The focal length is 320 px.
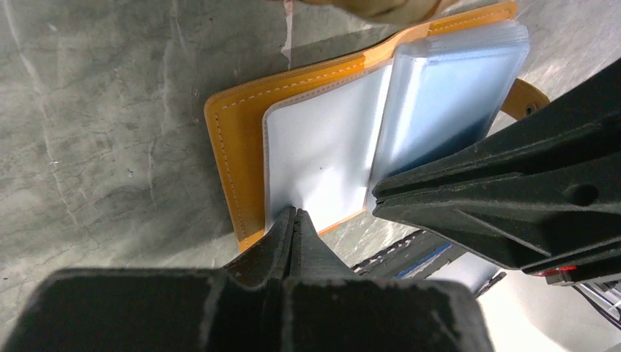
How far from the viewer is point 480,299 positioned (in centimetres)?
95.3

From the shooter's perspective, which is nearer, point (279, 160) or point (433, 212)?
point (279, 160)

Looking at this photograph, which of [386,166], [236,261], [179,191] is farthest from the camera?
[386,166]

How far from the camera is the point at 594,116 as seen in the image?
0.373ft

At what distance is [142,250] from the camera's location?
11.9 cm

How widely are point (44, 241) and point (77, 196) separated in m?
0.018

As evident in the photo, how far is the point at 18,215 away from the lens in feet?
0.285

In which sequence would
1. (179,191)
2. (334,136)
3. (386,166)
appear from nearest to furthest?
1. (179,191)
2. (334,136)
3. (386,166)

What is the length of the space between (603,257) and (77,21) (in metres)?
0.196

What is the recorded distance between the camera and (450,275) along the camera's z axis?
18.99 inches

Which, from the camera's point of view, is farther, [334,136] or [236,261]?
[334,136]

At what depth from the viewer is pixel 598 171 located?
0.109 m

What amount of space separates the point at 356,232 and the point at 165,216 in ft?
0.427

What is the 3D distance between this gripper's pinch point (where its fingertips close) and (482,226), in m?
0.090

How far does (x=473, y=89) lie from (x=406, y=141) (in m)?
0.036

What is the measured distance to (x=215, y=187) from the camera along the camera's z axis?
4.76 inches

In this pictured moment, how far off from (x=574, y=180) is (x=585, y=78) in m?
0.266

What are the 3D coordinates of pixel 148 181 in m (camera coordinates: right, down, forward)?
(-0.053, 0.001, 0.103)

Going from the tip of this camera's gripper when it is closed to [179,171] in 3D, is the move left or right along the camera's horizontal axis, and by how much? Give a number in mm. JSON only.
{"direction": "left", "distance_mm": 38}

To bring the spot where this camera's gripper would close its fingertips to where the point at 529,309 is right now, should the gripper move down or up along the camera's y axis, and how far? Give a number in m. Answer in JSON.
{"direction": "down", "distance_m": 0.371}

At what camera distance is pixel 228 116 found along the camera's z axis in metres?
0.104

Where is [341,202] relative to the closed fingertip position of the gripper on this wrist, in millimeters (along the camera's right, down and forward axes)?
(23, -4, 19)

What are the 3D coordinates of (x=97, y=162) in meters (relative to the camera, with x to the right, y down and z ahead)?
(-0.061, -0.004, 0.090)

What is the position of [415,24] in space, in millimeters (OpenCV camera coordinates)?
(43, -62, 128)

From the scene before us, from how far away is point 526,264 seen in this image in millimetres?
151

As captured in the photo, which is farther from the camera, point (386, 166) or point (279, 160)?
point (386, 166)
